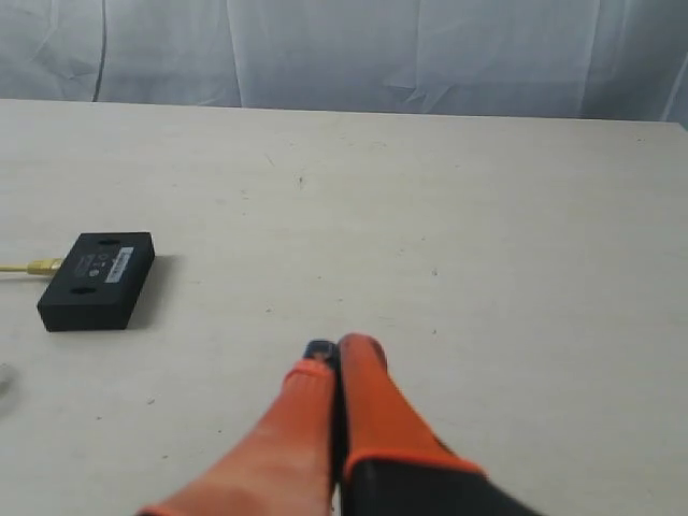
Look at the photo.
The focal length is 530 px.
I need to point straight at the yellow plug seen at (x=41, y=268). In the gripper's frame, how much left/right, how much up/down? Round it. left: 0.22 metres, down: 0.09 metres
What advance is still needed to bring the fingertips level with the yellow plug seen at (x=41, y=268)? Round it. 0.26 metres
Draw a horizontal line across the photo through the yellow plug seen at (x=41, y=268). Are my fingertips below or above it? below
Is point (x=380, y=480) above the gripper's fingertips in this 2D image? no
